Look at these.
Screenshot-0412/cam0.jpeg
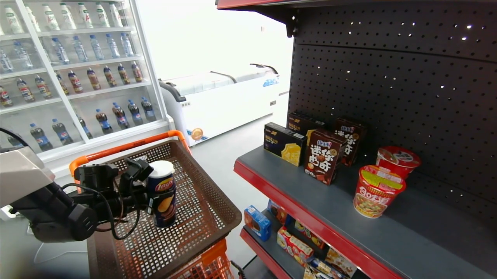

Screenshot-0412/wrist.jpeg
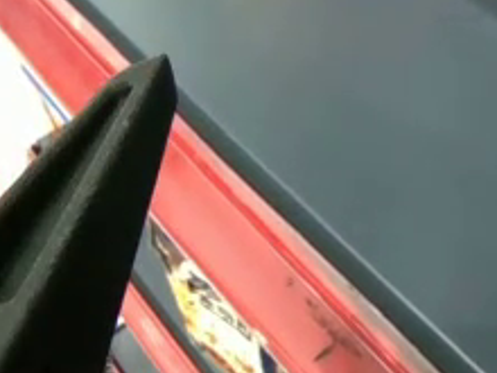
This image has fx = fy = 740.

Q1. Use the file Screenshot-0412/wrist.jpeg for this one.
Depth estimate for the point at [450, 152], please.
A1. 26.9cm

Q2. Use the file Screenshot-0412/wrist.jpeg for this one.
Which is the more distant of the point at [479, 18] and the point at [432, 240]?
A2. the point at [479, 18]

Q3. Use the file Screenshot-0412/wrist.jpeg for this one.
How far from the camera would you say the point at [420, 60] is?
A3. 30.1cm

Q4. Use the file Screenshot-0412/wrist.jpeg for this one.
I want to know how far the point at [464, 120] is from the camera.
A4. 27.6cm

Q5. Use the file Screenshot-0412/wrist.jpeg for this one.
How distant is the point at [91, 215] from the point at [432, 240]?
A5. 17.4cm

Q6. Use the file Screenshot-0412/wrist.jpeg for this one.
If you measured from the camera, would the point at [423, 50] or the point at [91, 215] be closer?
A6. the point at [91, 215]

